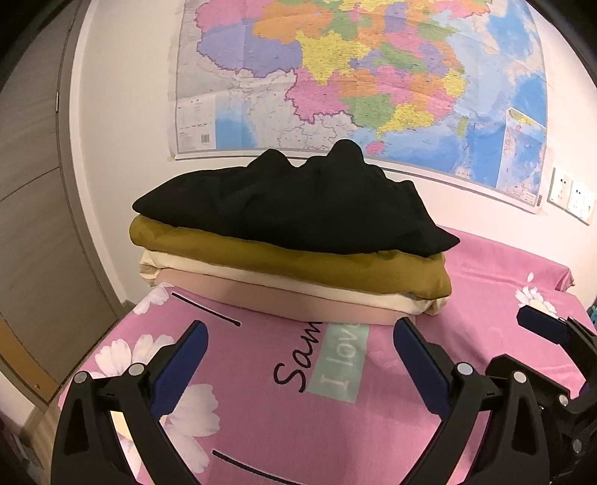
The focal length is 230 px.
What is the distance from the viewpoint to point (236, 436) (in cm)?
13.4

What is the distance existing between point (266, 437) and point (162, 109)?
642 mm

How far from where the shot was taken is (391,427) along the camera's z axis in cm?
14.0

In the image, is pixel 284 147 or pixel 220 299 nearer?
pixel 220 299

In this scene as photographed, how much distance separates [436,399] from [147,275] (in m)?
0.423

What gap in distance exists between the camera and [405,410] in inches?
5.97

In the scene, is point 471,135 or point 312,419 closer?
point 312,419

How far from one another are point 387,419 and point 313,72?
1.571 feet

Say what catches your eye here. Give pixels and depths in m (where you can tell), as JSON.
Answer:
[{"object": "pink bed sheet", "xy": [503, 268]}, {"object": "rumpled black garment", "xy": [298, 209], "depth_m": 0.232}, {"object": "large coloured map", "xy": [354, 74], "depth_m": 0.289}]

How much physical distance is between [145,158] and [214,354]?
22.50 inches

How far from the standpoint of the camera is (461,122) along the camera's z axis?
0.887ft

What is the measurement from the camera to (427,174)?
13.39 inches

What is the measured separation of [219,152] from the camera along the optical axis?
42.8 centimetres

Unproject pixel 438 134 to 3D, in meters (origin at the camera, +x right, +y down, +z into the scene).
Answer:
(0.232, -0.203, 0.298)

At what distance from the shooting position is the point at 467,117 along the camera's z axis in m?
0.261

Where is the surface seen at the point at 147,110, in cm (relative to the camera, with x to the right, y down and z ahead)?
(-39.6, -37.5, 40.9)

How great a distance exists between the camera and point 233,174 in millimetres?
300

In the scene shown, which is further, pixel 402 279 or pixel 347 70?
pixel 347 70
